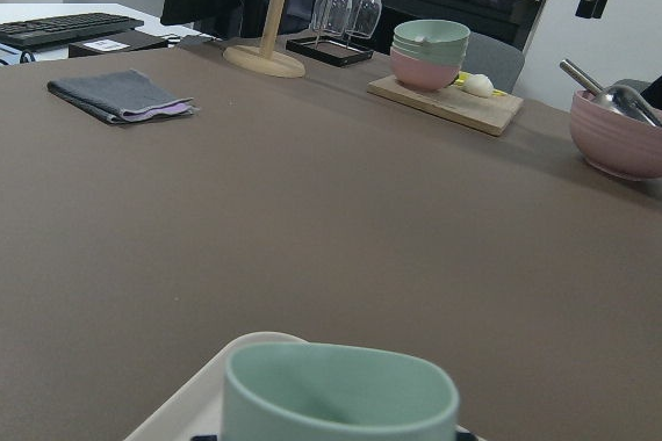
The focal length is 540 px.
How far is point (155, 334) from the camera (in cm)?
30.7
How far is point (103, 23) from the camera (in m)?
1.268
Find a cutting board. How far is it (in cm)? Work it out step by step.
Pixel: (490, 115)
Opposite edges: (369, 92), (512, 116)
Apparent size = √((512 - 369)² + (116 - 92)²) = 145 px
Actual size ≈ 25.9 cm
Depth = focal length · actual size / apparent size = 540 · 25.9 / 145 = 96.5 cm
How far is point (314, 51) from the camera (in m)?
1.115
